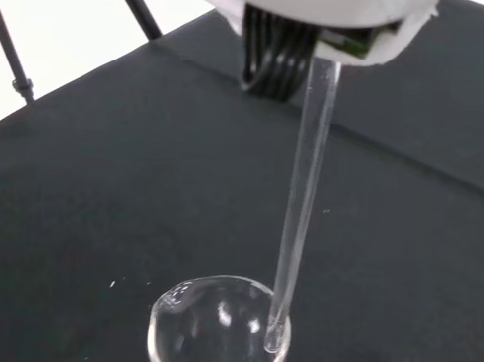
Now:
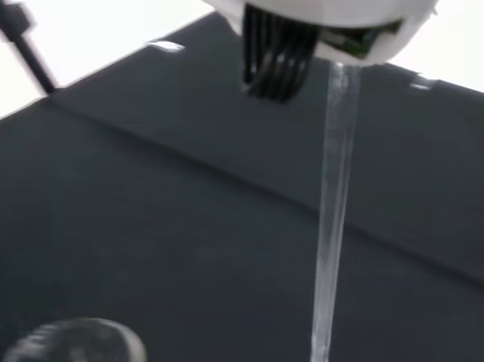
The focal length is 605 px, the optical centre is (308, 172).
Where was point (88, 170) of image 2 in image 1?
[198, 116]
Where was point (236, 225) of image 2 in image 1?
[352, 177]
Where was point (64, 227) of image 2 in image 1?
[179, 174]
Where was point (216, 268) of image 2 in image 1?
[335, 221]
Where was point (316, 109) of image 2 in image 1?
[428, 57]
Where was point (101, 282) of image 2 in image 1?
[221, 230]
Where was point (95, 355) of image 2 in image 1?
[241, 306]
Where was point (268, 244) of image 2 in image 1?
[388, 198]
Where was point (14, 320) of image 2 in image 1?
[138, 266]
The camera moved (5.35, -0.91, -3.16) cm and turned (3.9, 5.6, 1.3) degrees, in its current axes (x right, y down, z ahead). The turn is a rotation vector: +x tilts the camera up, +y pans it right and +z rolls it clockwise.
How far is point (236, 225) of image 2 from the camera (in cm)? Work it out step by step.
Same point in image 1: (352, 177)
Lens distortion: small
Corrected for the turn = (352, 177) rotated by (-3.9, -5.6, -1.3) degrees = (293, 218)
Parallax in x = 293 - 236 = 57 px
Pixels from centre = 293 - 308 = -15 px
Depth = (focal length * move right - pixels from centre * move ahead) / parallax = (605 * 5.35 - (-15) * (-3.16)) / 57 = (3236.75 - 47.4) / 57 = 3189.35 / 57 = 56.0 cm
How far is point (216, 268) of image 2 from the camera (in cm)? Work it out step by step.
Same point in image 1: (335, 221)
Lens distortion: small
Corrected for the turn = (335, 221) rotated by (-3.9, -5.6, -1.3) degrees = (277, 263)
Parallax in x = 277 - 216 = 61 px
Pixels from centre = 277 - 308 = -31 px
Depth = (focal length * move right - pixels from centre * move ahead) / parallax = (605 * 5.35 - (-31) * (-3.16)) / 61 = (3236.75 - 97.96) / 61 = 3138.79 / 61 = 51.5 cm
